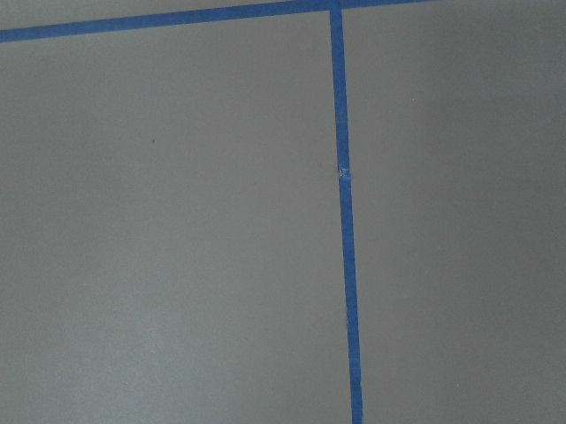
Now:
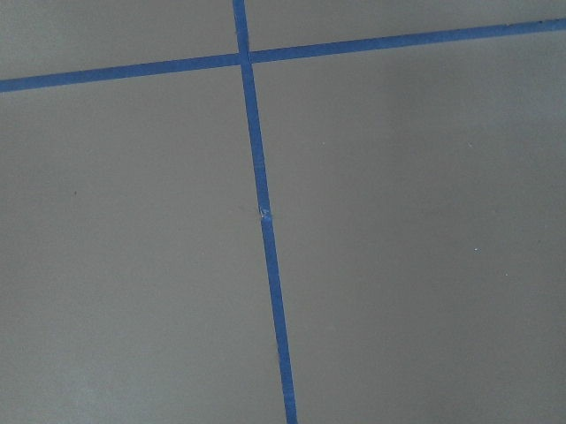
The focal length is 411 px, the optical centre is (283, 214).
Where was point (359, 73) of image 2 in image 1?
[459, 23]
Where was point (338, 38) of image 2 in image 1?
out of view
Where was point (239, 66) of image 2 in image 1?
[327, 12]
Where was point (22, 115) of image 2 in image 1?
[104, 58]
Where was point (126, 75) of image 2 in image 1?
[210, 19]
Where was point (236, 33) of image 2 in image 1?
out of view
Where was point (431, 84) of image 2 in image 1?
[540, 37]
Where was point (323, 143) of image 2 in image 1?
[412, 99]
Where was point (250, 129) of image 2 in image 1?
[335, 81]
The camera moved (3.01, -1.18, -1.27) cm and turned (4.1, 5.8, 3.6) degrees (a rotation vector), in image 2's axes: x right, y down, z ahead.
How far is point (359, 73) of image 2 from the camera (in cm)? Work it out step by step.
Match in image 1: (459, 23)
Lens distortion: small
Corrected for the turn = (459, 23) rotated by (-4.1, -5.8, -3.6) degrees = (397, 55)
Shift in x = 397 - 359 = 38 px
Pixels from centre = 397 - 283 = 114 px
Depth = (focal length * move right - pixels from centre * move ahead) / shift = (411 * 3.01 - 114 * (-1.27)) / 38 = (1237.11 - (-144.78)) / 38 = 1381.89 / 38 = 36.4 cm
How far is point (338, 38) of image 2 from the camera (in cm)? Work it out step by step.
Match in image 1: out of view, so can't triangulate
Depth by eye ~ 35.5 cm
